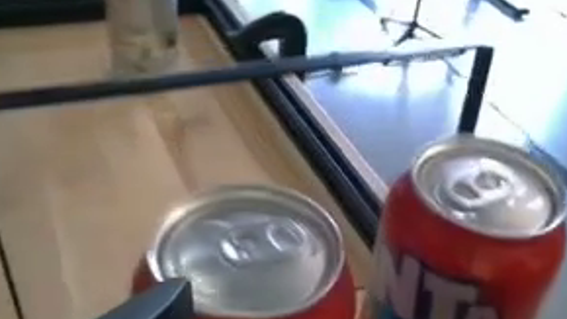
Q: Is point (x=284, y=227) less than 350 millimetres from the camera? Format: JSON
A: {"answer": true}
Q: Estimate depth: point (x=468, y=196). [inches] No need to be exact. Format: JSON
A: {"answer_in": 8}
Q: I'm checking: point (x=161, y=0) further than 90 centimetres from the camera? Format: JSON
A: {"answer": false}
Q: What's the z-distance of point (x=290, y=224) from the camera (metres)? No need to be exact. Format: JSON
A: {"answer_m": 0.19}
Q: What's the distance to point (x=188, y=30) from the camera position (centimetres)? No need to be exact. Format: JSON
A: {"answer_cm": 67}
